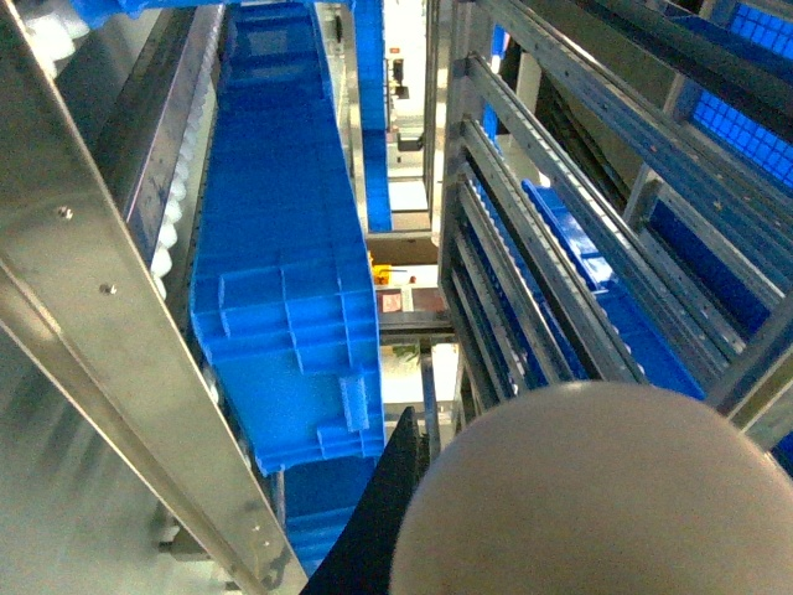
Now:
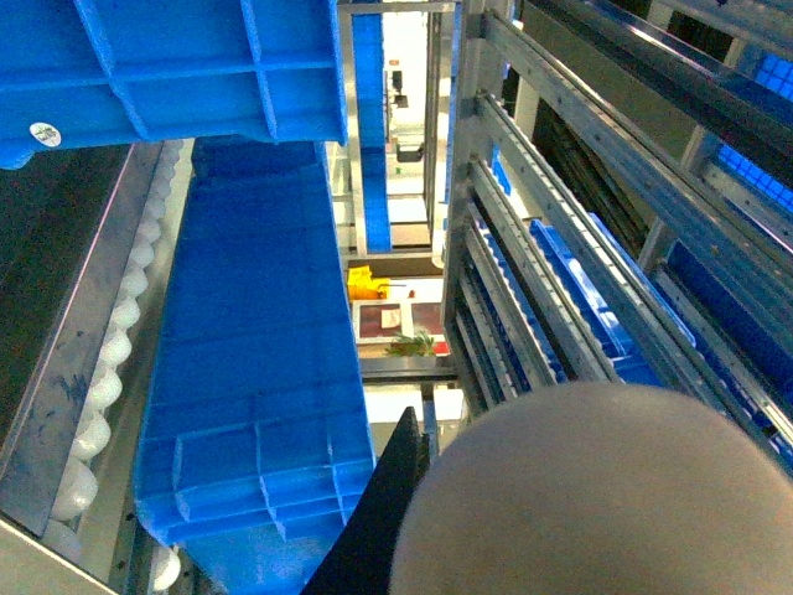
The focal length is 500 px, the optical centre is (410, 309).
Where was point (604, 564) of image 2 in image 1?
on the gripper
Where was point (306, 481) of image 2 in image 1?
[321, 310]
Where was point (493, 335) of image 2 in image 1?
[486, 284]
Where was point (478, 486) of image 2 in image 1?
on the gripper
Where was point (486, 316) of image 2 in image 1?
[479, 268]
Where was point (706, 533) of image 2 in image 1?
on the gripper
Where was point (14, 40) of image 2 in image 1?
out of view
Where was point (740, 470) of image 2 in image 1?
on the gripper
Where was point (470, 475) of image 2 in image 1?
on the gripper
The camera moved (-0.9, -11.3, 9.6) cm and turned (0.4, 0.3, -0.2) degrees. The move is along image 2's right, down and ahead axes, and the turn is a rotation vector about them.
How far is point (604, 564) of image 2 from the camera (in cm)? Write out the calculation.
Match in image 1: it moves with the camera, so can't triangulate
Depth by eye: about 6.2 cm
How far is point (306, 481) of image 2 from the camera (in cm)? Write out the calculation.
Match in image 1: (321, 310)
Lens distortion: small
With the camera's turn undone = (321, 310) rotated by (-0.4, -0.3, 0.2) degrees = (318, 313)
Parallax in y = 313 - 481 = -168 px
Pixels from centre = 313 - 309 = 4 px
Depth = (focal length * move down - pixels from centre * move ahead) / parallax = (500 * (-11.3) - 4 * 9.6) / (-168) = (-5650 - 38.4) / (-168) = -5688.4 / (-168) = 33.9 cm
